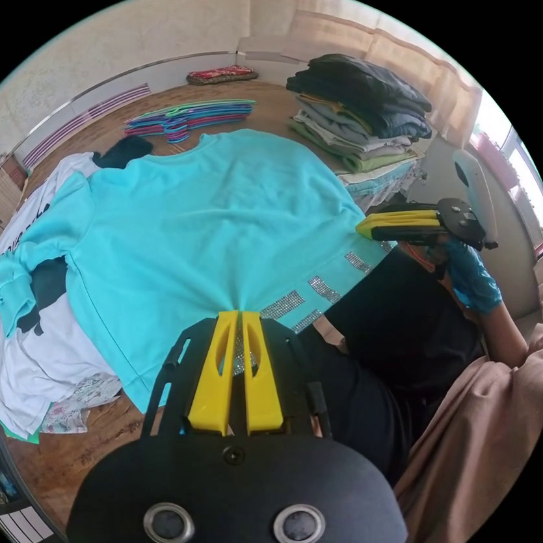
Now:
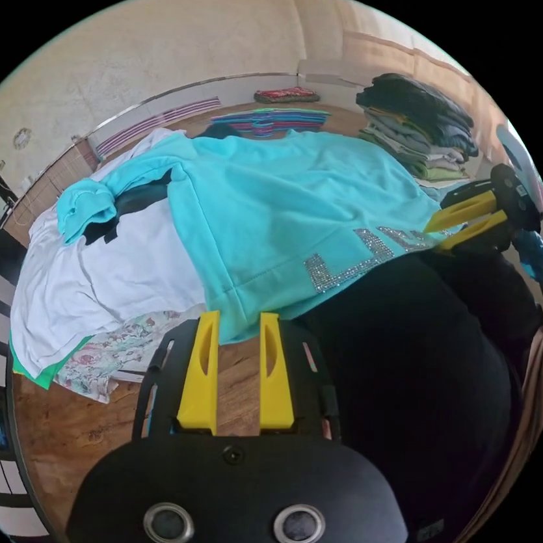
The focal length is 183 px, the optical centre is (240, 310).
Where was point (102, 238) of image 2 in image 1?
[33, 331]
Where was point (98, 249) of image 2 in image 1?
[34, 340]
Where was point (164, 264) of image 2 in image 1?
[86, 353]
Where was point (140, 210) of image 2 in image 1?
[52, 303]
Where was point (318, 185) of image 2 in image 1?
[210, 236]
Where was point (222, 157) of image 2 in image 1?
[124, 192]
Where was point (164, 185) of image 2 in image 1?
[64, 268]
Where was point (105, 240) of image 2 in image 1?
[36, 334]
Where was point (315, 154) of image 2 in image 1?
[225, 168]
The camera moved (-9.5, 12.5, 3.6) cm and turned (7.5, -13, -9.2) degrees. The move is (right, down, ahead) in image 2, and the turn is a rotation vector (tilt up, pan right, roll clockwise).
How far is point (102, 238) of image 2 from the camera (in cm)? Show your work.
In image 1: (33, 331)
Lens distortion: too large to triangulate
Depth by eye ≈ 23.1 cm
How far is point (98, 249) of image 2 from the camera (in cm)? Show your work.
In image 1: (34, 340)
Lens distortion: too large to triangulate
Depth by eye ≈ 23.0 cm
